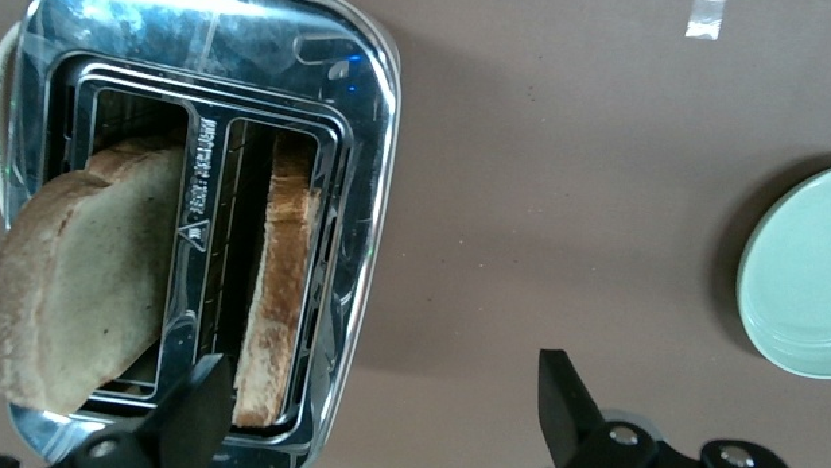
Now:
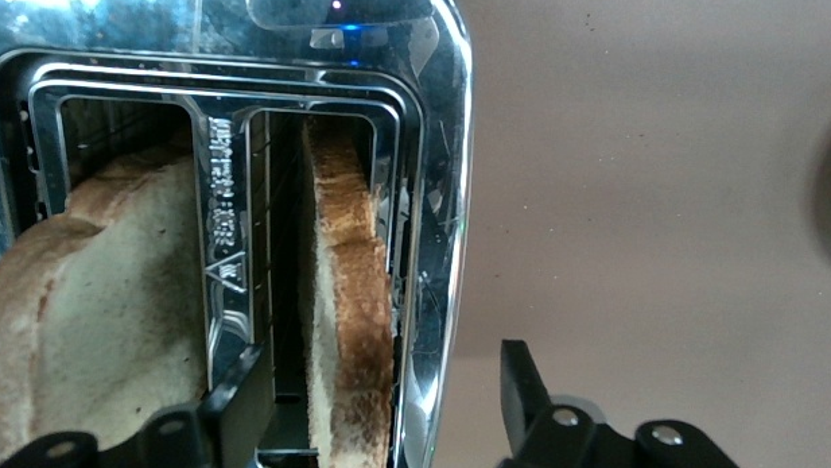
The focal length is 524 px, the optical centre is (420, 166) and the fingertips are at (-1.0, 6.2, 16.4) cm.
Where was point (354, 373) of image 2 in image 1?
[270, 310]
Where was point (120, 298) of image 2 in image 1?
[111, 239]
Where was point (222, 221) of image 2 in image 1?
[197, 195]
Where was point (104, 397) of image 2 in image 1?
[85, 310]
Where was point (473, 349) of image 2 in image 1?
[397, 364]
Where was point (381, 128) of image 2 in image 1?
[323, 145]
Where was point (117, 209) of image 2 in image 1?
[123, 173]
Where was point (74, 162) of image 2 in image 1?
[97, 136]
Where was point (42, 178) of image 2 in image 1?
[72, 143]
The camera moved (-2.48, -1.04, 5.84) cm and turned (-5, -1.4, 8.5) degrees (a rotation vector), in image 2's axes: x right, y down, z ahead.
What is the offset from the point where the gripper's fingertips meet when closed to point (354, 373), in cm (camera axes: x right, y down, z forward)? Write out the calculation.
Same point in image 1: (270, 310)
Lens distortion: small
With the camera's turn undone = (270, 310) rotated by (5, 1.4, -8.5) degrees = (306, 280)
Disparity in y = 280 - 373 = -93 px
Pixels from centre = 280 - 166 = 114 px
Depth = (focal length * move down - pixels from centre * move ahead) / disparity = (524 * (-1.04) - 114 * 5.84) / (-93) = (-544.96 - 665.76) / (-93) = -1210.72 / (-93) = 13.0 cm
Right of the camera = (x - centre x) * depth / focal length = (354 - 420) * 13.0 / 524 = -1.6 cm
Down from the camera = (y - centre y) * depth / focal length = (373 - 166) * 13.0 / 524 = 5.1 cm
From the fingertips = (right, down, depth) - fingertips = (-1.6, 5.1, 13.0) - (-1.0, 6.2, 16.4) = (-0.6, -1.1, -3.4) cm
Between the fingers? maybe
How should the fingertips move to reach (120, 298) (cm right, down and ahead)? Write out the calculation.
Same point in image 1: (111, 239)
Lens distortion: small
With the camera's turn undone = (111, 239) rotated by (5, 1.4, -8.5) degrees = (142, 235)
Disparity in y = 235 - 298 = -63 px
Pixels from centre = 235 - 166 = 69 px
Depth = (focal length * move down - pixels from centre * move ahead) / disparity = (524 * (-1.04) - 69 * 5.84) / (-63) = (-544.96 - 402.96) / (-63) = -947.92 / (-63) = 15.0 cm
Right of the camera = (x - centre x) * depth / focal length = (120 - 420) * 15.0 / 524 = -8.6 cm
Down from the camera = (y - centre y) * depth / focal length = (298 - 166) * 15.0 / 524 = 3.8 cm
From the fingertips = (right, down, depth) - fingertips = (-8.6, 3.8, 15.0) - (-1.0, 6.2, 16.4) = (-7.6, -2.4, -1.4) cm
Between the fingers? no
